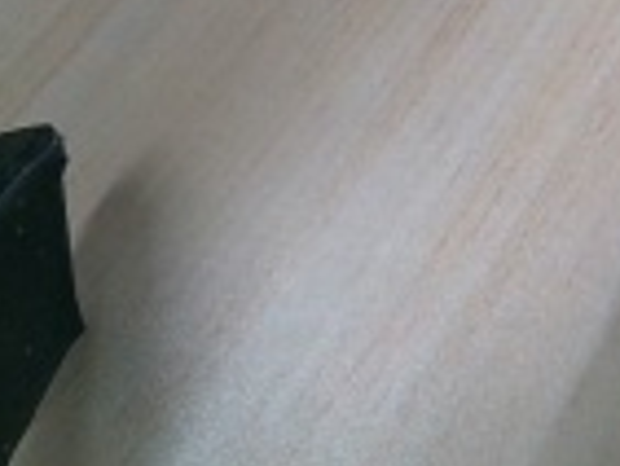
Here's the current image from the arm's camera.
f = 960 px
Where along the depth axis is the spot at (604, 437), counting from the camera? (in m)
0.099
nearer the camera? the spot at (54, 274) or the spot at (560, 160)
spot at (54, 274)
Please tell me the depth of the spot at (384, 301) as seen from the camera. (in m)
0.105
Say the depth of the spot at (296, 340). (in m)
0.104
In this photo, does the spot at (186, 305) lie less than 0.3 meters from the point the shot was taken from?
yes
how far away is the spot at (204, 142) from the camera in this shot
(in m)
0.113
